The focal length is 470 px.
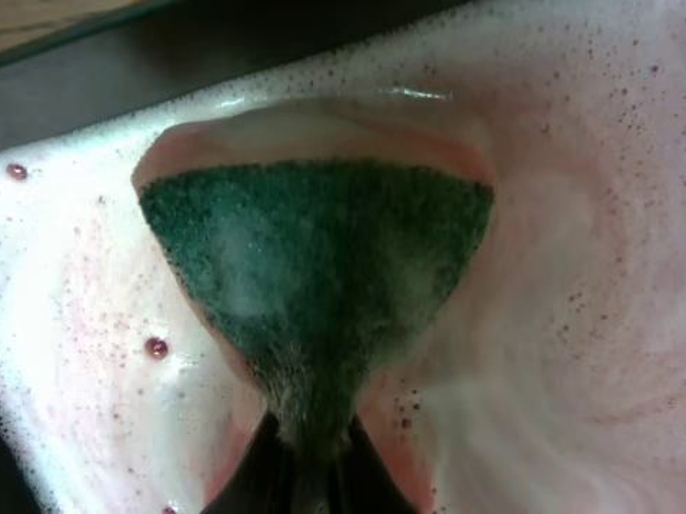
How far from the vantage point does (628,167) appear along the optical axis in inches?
3.45

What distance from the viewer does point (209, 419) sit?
10.5 cm

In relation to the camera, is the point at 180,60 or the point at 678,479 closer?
the point at 180,60

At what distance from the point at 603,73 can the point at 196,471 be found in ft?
0.390

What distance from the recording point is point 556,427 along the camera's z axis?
0.104m

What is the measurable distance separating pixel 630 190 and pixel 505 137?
0.025 m

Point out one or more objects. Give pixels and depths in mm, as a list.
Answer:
- green sponge (320, 271): 72 mm

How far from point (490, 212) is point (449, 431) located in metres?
0.050

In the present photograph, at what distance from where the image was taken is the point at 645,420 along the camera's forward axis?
0.103 metres

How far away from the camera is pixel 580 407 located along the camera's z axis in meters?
0.103

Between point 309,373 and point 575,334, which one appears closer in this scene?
point 309,373

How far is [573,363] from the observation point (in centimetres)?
10.0

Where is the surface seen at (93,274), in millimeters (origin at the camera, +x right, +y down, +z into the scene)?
(-54, 4, 97)

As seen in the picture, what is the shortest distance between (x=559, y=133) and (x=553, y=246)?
21 mm

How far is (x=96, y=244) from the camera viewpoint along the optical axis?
3.72 inches

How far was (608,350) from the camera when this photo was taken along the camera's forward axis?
99mm

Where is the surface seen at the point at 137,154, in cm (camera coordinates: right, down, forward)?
(-4.1, -2.0, 8.9)
